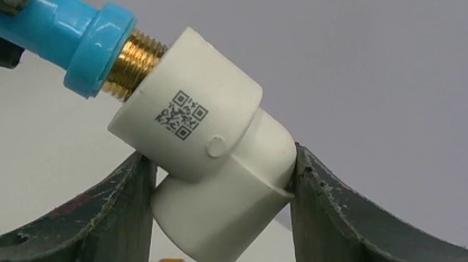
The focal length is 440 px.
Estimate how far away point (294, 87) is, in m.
0.666
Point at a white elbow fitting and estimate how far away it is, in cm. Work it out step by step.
Location: (193, 116)
Opposite edges: (135, 90), (274, 216)
Apparent size = sqrt((274 - 135)**2 + (216 - 90)**2) = 188 px
True size ~ 5.4 cm
Distance = focal length * true size / apparent size = 440 * 5.4 / 188 = 12.6 cm
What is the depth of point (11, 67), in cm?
12.9
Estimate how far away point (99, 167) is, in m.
0.574
